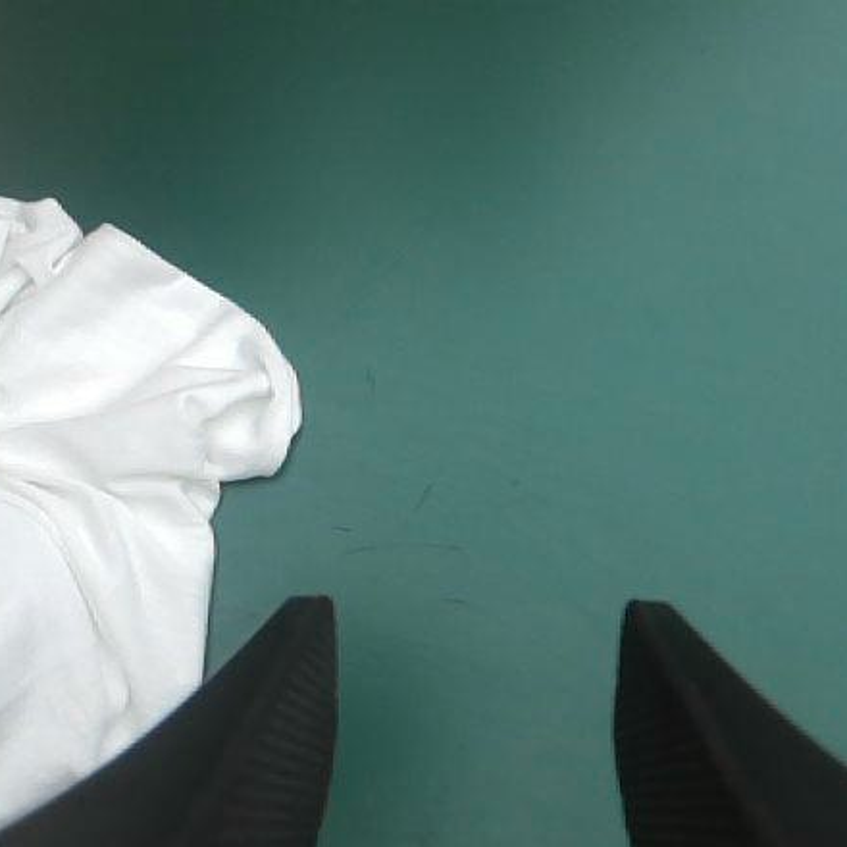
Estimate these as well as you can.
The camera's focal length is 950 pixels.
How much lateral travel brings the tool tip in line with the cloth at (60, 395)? Left by 0.163 m.
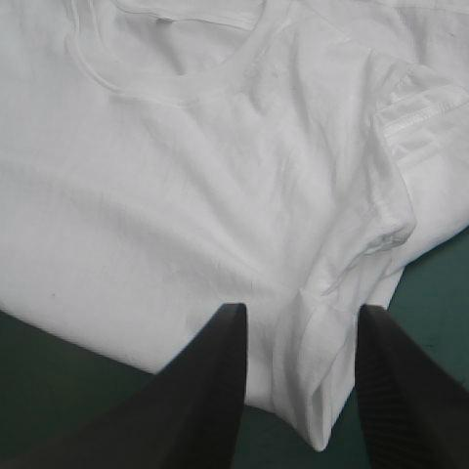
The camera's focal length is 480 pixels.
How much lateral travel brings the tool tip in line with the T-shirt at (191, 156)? Left by 0.073 m.
